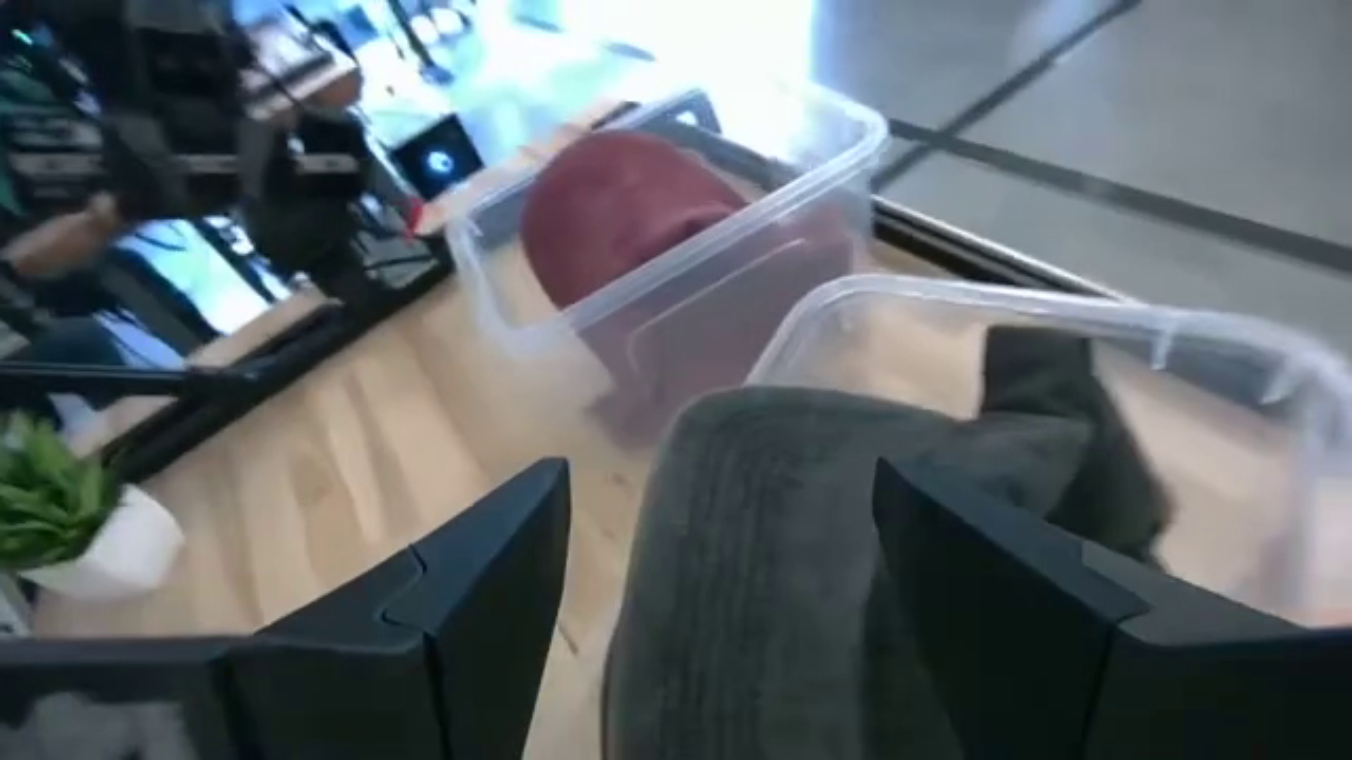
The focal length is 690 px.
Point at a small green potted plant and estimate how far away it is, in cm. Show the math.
Position in the image: (91, 537)
Edges: (50, 587), (102, 464)
Span in the image = √((102 − 50)² + (587 − 464)²) = 134 px
True span ≈ 9.9 cm
Depth = focal length × true span / span in the image = 690 × 9.9 / 134 = 51.0 cm
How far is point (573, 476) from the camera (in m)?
0.485
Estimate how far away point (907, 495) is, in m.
0.092
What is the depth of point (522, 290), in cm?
65.9
